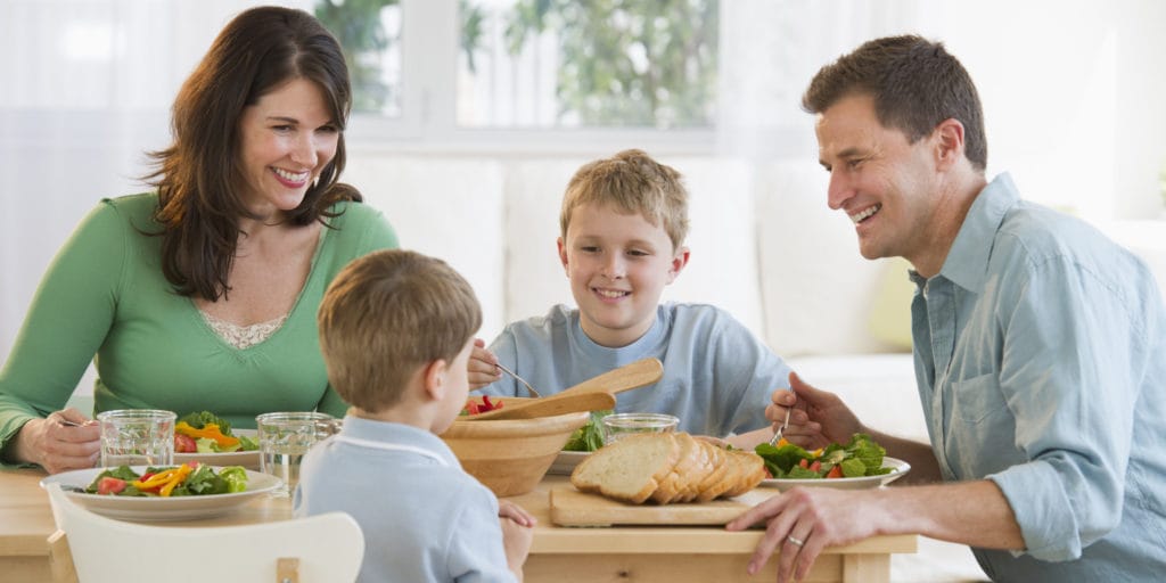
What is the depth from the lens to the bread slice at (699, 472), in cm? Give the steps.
Opposite edges: (700, 438), (685, 502)
Actual size across the view ≈ 7.1 cm
Size in pixels = √((700 − 685)² + (502 − 438)²) = 66 px
Focal length ≈ 2280 px
Depth = focal length × actual size / size in pixels = 2280 × 7.1 / 66 = 245.3 cm
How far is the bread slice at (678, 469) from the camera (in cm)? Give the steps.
Opposite edges: (677, 432), (677, 504)
Actual size across the view ≈ 7.6 cm
Size in pixels = 504 − 432 = 72 px
Depth = focal length × actual size / size in pixels = 2280 × 7.6 / 72 = 240.7 cm
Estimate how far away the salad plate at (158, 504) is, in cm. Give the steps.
Opposite edges: (42, 482), (281, 485)
Actual size across the view ≈ 25.5 cm
Size in pixels = √((281 − 42)² + (485 − 482)²) = 239 px
Depth = focal length × actual size / size in pixels = 2280 × 25.5 / 239 = 243.3 cm
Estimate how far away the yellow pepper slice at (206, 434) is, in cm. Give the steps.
Opposite edges: (174, 426), (238, 440)
Actual size across the view ≈ 7.8 cm
Size in pixels = √((238 − 174)² + (440 − 426)²) = 66 px
Depth = focal length × actual size / size in pixels = 2280 × 7.8 / 66 = 269.5 cm
